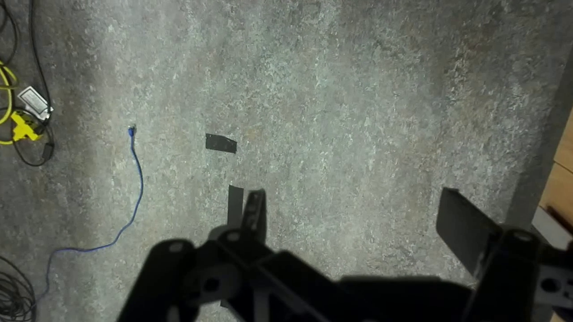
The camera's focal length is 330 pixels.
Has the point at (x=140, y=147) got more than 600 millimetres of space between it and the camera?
Yes
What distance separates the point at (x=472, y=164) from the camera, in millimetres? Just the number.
871
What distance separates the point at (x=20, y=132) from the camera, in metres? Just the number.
1.157
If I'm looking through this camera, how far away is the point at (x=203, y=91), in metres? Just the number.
0.970
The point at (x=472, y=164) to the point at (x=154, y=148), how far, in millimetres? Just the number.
947
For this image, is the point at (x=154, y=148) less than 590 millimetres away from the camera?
No
